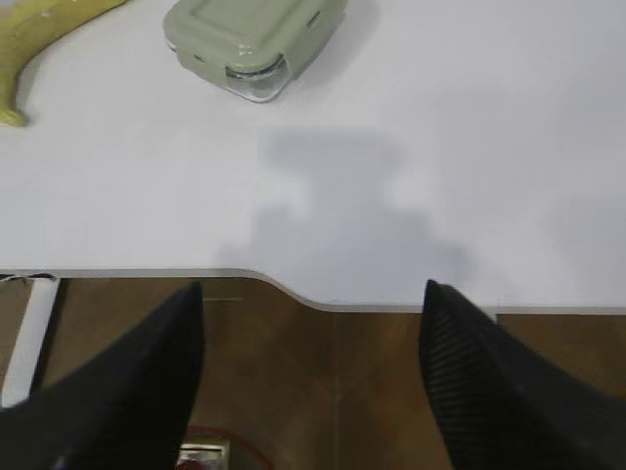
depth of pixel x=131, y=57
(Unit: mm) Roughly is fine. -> 427 millimetres
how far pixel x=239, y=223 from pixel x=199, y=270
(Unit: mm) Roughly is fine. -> 42 millimetres
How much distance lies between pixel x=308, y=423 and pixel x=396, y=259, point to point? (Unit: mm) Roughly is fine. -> 836 millimetres
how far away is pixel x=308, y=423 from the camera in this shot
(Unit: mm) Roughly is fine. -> 1039 millimetres
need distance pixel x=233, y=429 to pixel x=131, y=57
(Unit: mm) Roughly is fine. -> 862 millimetres
